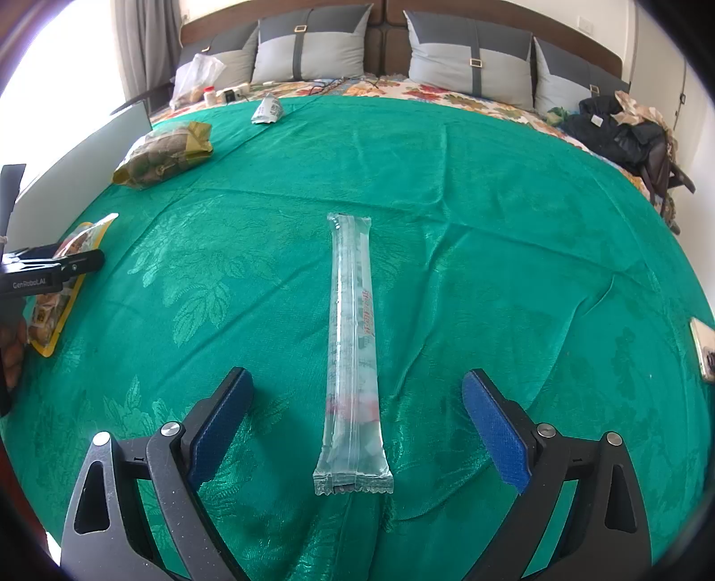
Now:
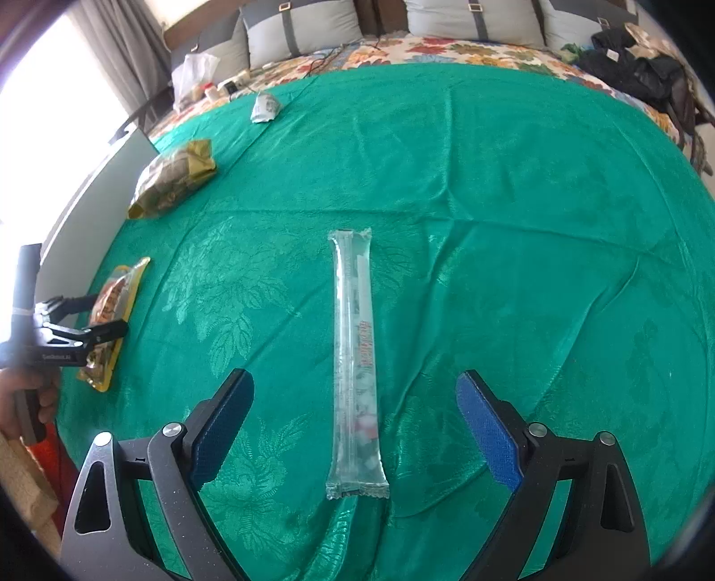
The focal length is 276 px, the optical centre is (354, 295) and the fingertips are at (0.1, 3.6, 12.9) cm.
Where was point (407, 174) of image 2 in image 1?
[404, 183]
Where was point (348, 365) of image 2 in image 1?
[348, 335]
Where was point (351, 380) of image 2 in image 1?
[352, 351]
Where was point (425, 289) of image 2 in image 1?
[423, 276]
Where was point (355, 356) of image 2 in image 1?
[356, 327]
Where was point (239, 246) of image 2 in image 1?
[226, 220]
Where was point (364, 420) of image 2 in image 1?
[364, 396]
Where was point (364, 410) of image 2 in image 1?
[363, 387]
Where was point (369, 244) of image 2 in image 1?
[369, 230]
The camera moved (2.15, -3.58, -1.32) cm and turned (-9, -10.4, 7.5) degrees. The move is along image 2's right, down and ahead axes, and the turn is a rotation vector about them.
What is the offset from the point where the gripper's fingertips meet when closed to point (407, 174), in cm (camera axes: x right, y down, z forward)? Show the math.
Same point in image 1: (404, 183)
Lens distortion: small
Corrected for the turn = (404, 183) rotated by (9, 10.4, -7.5) degrees = (444, 111)
Shift in y = 111 - 174 = -63 px
Pixels from centre = 111 - 295 = -184 px
Depth = (focal length * move down - pixels from centre * move ahead) / shift = (276 * (-3.58) - (-184) * (-1.32)) / (-63) = (-988.08 - 242.88) / (-63) = -1230.96 / (-63) = 19.5 cm
Right of the camera ~ 4.1 cm
Down from the camera ~ -9.3 cm
Offset = (right, down, depth) - fingertips = (4.1, -9.3, 19.5) - (0.1, 3.6, 12.9) = (4.0, -12.9, 6.6) cm
Between the fingers? no
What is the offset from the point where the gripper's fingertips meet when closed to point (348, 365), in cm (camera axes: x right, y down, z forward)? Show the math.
Same point in image 1: (348, 335)
Lens distortion: small
Corrected for the turn = (348, 335) rotated by (9, 10.4, -7.5) degrees = (401, 289)
Shift in y = 289 - 365 = -76 px
Pixels from centre = 289 - 295 = -6 px
Depth = (focal length * move down - pixels from centre * move ahead) / shift = (276 * (-3.58) - (-6) * (-1.32)) / (-76) = (-988.08 - 7.92) / (-76) = -996 / (-76) = 13.1 cm
Right of the camera = (x - centre x) * depth / focal length = (348 - 354) * 13.1 / 276 = -0.3 cm
Down from the camera = (y - centre y) * depth / focal length = (365 - 295) * 13.1 / 276 = 3.3 cm
Offset = (right, down, depth) - fingertips = (-0.3, 3.3, 13.1) - (0.1, 3.6, 12.9) = (-0.4, -0.3, 0.2) cm
Between the fingers? yes
